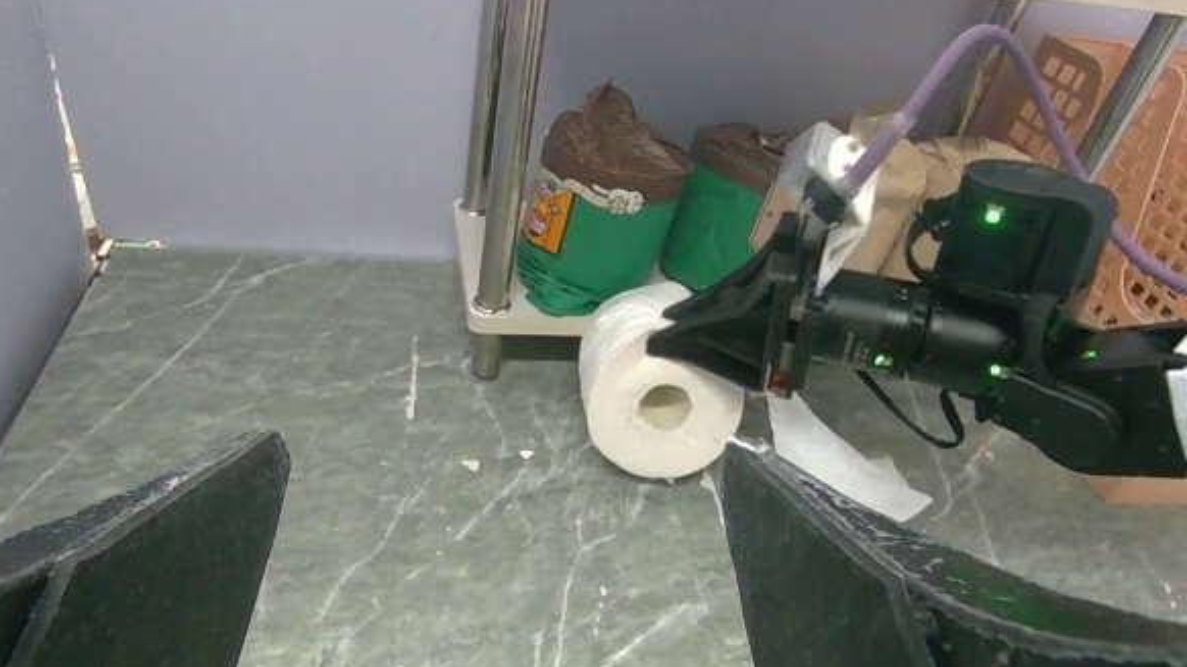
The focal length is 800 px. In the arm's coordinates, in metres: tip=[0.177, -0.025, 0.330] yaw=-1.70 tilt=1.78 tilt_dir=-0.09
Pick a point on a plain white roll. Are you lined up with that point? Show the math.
Plain white roll: at (663, 417)
Where the gripper would land, going straight down: below the image
Offset right in the image ≈ 0.122 m
Offset up in the image ≈ 0.314 m
Image right, in the arm's axes = (cos(yaw), sin(yaw)) = (cos(-1.70), sin(-1.70)) = (-0.129, -0.992)
Image up, in the arm's axes = (-sin(yaw), cos(yaw)) = (0.992, -0.129)
Move = offset right × image right + offset up × image up = 0.122 × (-0.129, -0.992) + 0.314 × (0.992, -0.129) = (0.296, -0.162) m
Target = tip + move = (0.177, -0.025) + (0.296, -0.162) = (0.473, -0.187) m
Distance to move = √(0.296² + (-0.162)²) = 0.337 m
Lined up (within 0.02 m)? 0.337 ≥ 0.02, so no
